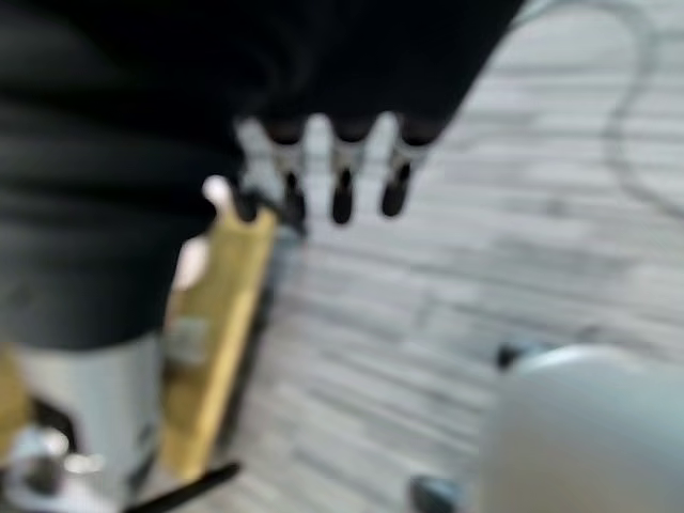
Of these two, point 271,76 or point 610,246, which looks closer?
point 271,76

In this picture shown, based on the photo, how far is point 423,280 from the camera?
63.8 cm

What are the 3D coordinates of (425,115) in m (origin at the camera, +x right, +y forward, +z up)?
(0.027, 0.092, 0.043)

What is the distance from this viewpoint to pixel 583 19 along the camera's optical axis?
56.9 centimetres

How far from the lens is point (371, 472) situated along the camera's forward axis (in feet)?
2.069

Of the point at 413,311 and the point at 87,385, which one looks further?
the point at 413,311

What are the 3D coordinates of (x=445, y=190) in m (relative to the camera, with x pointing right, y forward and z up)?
(0.228, 0.646, 0.157)

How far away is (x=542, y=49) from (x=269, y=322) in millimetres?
737

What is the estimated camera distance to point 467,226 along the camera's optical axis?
0.615m

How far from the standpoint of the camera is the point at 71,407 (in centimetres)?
14.8

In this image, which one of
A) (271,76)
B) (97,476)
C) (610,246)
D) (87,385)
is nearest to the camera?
(271,76)

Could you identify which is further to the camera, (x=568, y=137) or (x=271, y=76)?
(x=568, y=137)

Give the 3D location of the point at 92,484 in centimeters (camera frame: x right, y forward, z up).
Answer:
(-17.5, 25.2, -15.9)

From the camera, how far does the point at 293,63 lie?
0.221 feet

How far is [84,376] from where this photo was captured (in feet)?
0.438

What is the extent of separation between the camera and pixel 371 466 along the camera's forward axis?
2.072 feet

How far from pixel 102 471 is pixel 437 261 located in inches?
22.19

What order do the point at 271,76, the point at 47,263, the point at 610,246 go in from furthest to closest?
the point at 610,246 → the point at 47,263 → the point at 271,76

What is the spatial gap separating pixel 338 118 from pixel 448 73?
2.9cm

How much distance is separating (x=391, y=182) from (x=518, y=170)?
1.846 feet

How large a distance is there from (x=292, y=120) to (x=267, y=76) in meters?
0.034

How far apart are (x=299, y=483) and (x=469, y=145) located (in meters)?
0.743

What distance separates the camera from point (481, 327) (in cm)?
57.7
